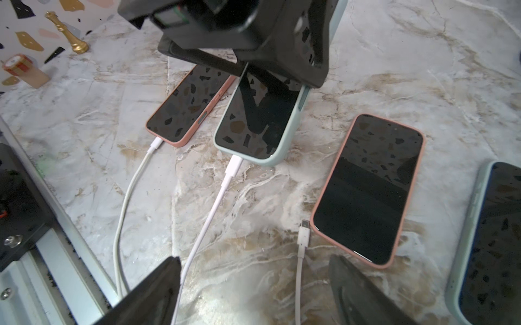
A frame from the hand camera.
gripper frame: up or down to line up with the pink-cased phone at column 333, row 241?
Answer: The gripper should go down.
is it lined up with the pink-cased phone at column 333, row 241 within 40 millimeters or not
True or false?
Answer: False
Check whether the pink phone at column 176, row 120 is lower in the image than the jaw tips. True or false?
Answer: False.
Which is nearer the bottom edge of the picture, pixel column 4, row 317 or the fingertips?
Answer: Pixel column 4, row 317 is closer to the bottom edge than the fingertips.
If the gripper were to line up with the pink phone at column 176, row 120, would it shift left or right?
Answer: Left, that's it.
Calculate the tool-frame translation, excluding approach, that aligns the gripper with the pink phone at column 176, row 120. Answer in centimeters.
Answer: It's 11.5 centimeters left and 2.2 centimeters up.
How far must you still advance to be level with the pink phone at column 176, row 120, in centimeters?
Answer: 19.1 centimeters along the approach axis.
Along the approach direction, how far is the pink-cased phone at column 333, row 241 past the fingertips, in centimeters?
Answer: 5.8 centimeters in the pointing direction.
